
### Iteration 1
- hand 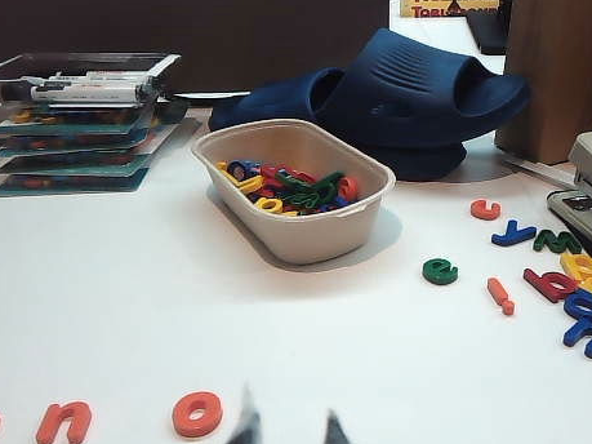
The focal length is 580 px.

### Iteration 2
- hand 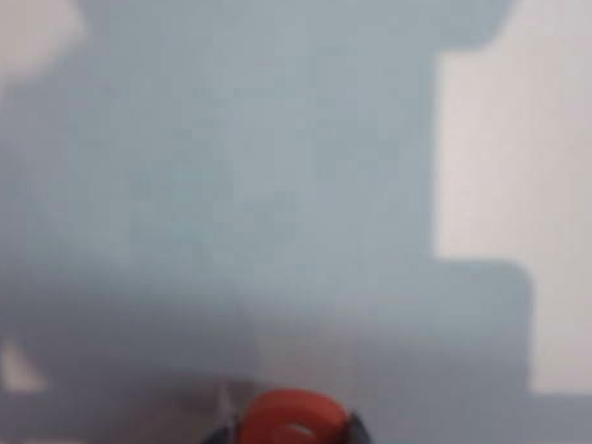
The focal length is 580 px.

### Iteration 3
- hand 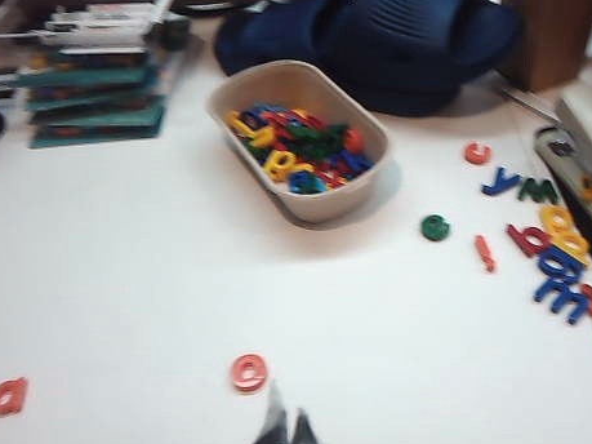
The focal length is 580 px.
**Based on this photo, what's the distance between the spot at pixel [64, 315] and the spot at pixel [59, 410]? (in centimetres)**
7.6 centimeters

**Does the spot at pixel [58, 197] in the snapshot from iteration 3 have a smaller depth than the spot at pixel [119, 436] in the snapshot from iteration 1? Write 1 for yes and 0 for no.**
0

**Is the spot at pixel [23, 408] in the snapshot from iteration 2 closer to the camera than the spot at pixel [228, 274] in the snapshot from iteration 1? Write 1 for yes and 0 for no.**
1

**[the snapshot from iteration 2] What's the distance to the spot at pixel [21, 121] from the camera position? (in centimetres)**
11.8 centimeters

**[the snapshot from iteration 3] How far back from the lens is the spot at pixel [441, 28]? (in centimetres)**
50.4 centimeters

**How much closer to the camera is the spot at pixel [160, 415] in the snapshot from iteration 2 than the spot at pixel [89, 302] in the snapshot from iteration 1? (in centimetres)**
27.3 centimeters

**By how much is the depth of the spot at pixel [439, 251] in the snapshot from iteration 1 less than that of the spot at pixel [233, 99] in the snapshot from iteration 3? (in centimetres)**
13.3 centimeters

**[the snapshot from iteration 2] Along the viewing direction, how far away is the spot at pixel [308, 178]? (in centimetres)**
11.5 centimeters

